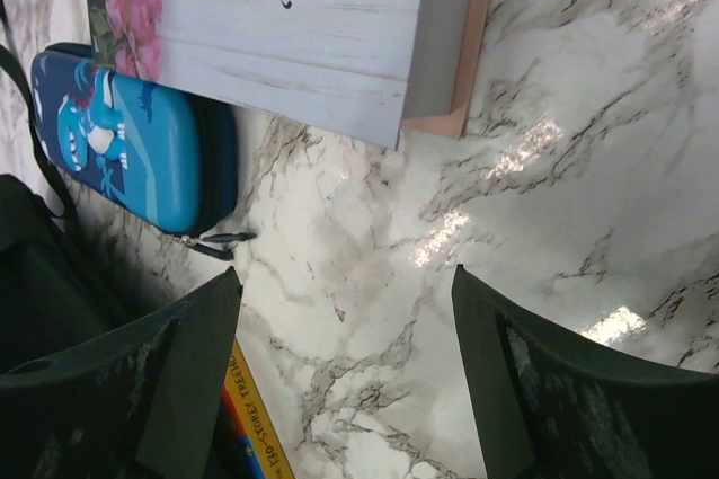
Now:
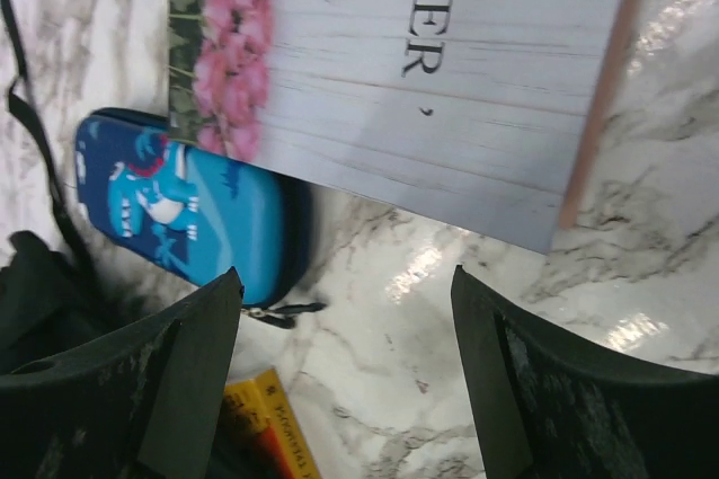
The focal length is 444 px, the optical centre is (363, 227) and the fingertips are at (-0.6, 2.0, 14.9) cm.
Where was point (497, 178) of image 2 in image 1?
[350, 71]
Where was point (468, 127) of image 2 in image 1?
[322, 17]
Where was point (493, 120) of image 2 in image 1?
[342, 4]
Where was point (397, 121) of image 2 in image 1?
[264, 18]
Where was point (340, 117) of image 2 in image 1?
[220, 22]
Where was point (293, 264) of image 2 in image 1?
[214, 189]
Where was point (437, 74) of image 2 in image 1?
out of view
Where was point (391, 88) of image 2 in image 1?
out of view
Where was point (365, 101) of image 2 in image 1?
[237, 1]
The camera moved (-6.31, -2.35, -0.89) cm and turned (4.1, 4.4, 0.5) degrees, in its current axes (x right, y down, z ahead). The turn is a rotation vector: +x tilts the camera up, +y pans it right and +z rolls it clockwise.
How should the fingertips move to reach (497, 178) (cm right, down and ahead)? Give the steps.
Same point in image 1: (350, 71)
Lens distortion: small
With the camera's turn undone = (350, 71) rotated by (-4.1, -4.4, -0.5) degrees = (315, 105)
Shift in x = 315 − 497 = -182 px
Pixels from centre = 315 − 363 = -48 px
Depth = (focal length × move right − pixels from centre × move ahead) ÷ shift = (444 × (-6.31) − (-48) × (-0.89)) ÷ (-182) = (-2801.64 − 42.72) ÷ (-182) = -2844.36 ÷ (-182) = 15.6 cm
Right of the camera = (x − centre x) × depth ÷ focal length = (497 − 363) × 15.6 ÷ 444 = 4.7 cm
Down from the camera = (y − centre y) × depth ÷ focal length = (178 − 227) × 15.6 ÷ 444 = -1.7 cm
Offset = (right, down, depth) − fingertips = (4.7, -1.7, 15.6) − (-0.6, 2.0, 14.9) = (5.3, -3.7, 0.7) cm
Between the fingers? no
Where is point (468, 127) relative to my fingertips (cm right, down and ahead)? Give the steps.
Same point in image 1: (322, 17)
Lens distortion: small
With the camera's turn undone = (322, 17) rotated by (-4.1, -4.4, -0.5) degrees = (287, 53)
Shift in x = 287 − 468 = -181 px
Pixels from centre = 287 − 363 = -76 px
Depth = (focal length × move right − pixels from centre × move ahead) ÷ shift = (444 × (-6.31) − (-76) × (-0.89)) ÷ (-181) = (-2801.64 − 67.64) ÷ (-181) = -2869.28 ÷ (-181) = 15.9 cm
Right of the camera = (x − centre x) × depth ÷ focal length = (468 − 363) × 15.9 ÷ 444 = 3.8 cm
Down from the camera = (y − centre y) × depth ÷ focal length = (127 − 227) × 15.9 ÷ 444 = -3.6 cm
Offset = (right, down, depth) − fingertips = (3.8, -3.6, 15.9) − (-0.6, 2.0, 14.9) = (4.4, -5.6, 1.0) cm
Between the fingers? no
